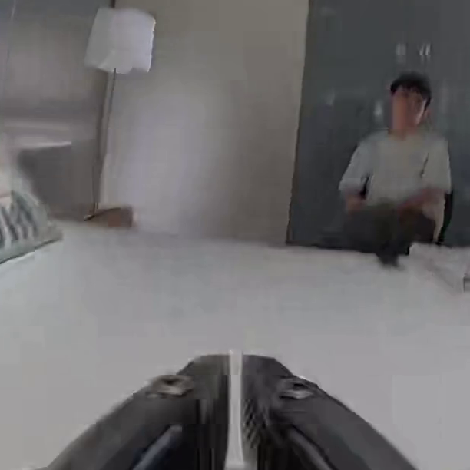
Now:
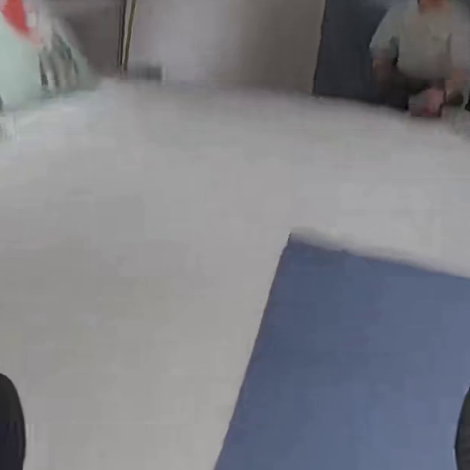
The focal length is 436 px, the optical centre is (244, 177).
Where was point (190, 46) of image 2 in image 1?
[165, 178]
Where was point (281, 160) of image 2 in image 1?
[227, 339]
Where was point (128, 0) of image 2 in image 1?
[104, 132]
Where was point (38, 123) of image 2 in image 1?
out of view
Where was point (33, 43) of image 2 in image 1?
out of view
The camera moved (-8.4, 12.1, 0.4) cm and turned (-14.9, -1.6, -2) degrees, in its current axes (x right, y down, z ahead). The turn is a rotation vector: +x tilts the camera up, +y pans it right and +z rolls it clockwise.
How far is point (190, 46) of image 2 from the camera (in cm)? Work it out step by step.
In image 1: (165, 178)
Lens distortion: too large to triangulate
Depth ≈ 291.5 cm
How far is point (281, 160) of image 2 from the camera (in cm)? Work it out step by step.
In image 1: (227, 339)
Lens distortion: too large to triangulate
Depth ≈ 81.2 cm
